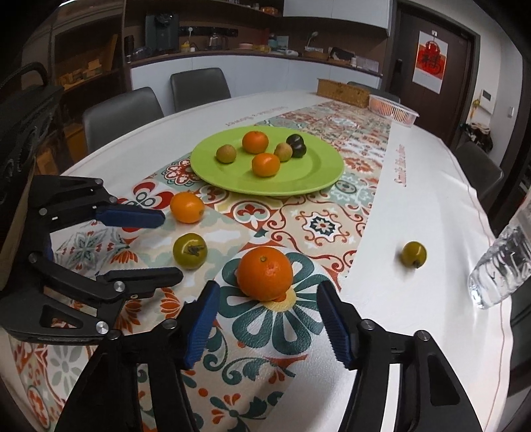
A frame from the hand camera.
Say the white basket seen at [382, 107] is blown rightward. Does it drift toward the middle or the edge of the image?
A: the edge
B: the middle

A

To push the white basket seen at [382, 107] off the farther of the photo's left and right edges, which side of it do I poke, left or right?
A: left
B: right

B

